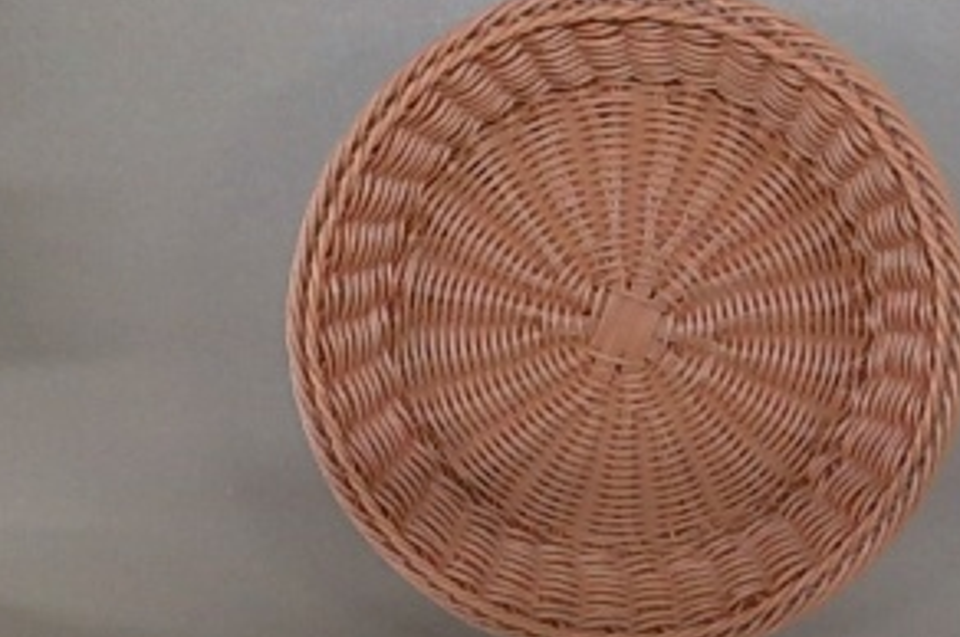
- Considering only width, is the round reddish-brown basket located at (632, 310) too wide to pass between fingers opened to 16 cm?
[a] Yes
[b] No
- a
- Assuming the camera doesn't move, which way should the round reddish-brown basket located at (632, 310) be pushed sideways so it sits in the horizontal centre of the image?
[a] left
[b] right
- a
